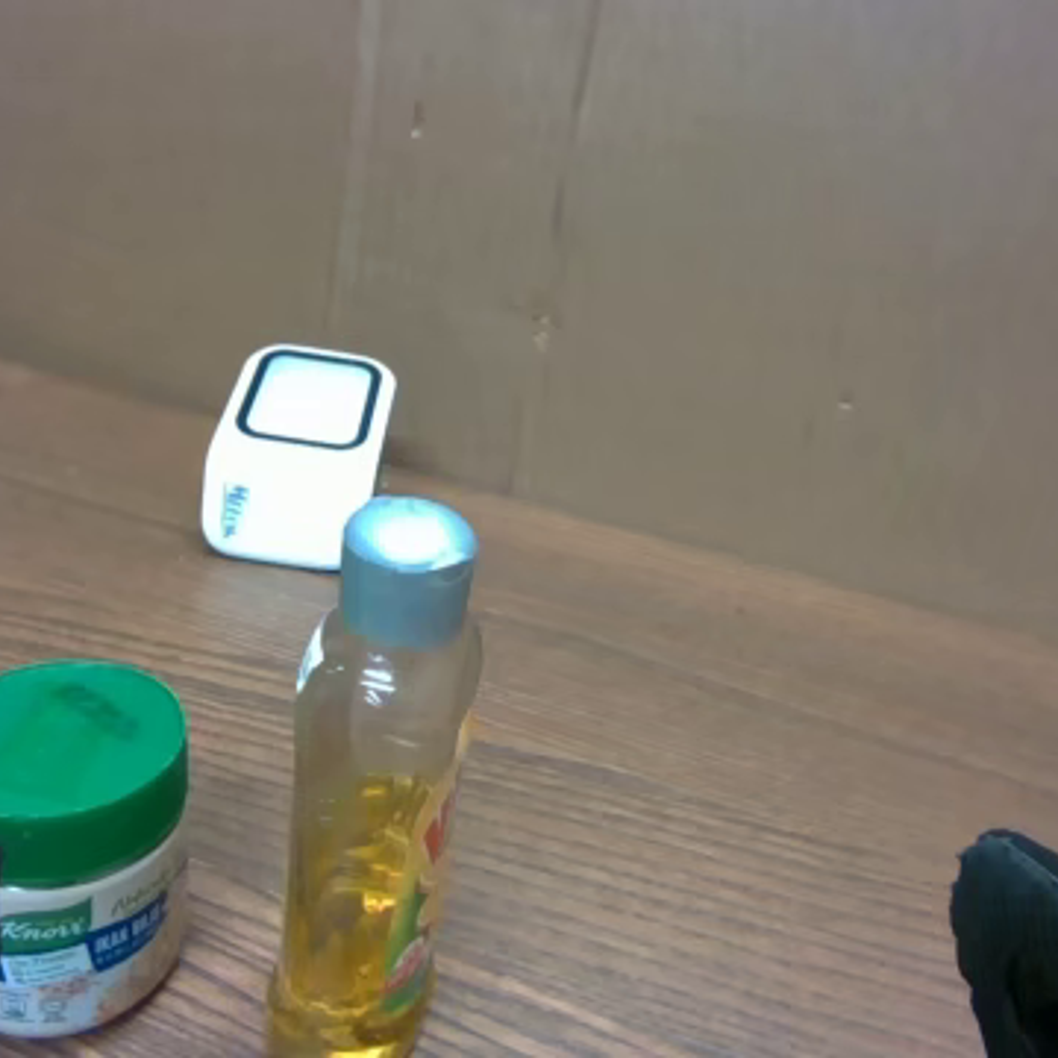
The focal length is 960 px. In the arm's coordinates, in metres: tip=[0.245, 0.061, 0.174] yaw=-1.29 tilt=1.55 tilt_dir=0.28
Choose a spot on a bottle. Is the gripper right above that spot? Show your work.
Bottle: at (395, 656)
Where the gripper would land: below the picture
Offset right in the picture ~ -0.016 m
Offset up in the picture ~ 0.112 m
Picture right, in the arm's axes = (cos(yaw), sin(yaw)) = (cos(-1.29), sin(-1.29)) = (0.277, -0.961)
Picture up, in the arm's axes = (-sin(yaw), cos(yaw)) = (0.961, 0.277)
Move = offset right * picture right + offset up * picture up = -0.016 * (0.277, -0.961) + 0.112 * (0.961, 0.277) = (0.103, 0.046) m
Goal = tip + move = (0.245, 0.061) + (0.103, 0.046) = (0.348, 0.107) m
Distance to move = sqrt(0.103**2 + 0.046**2) = 0.113 m
Lined up (within 0.02 m)? 0.113 >= 0.02, so no
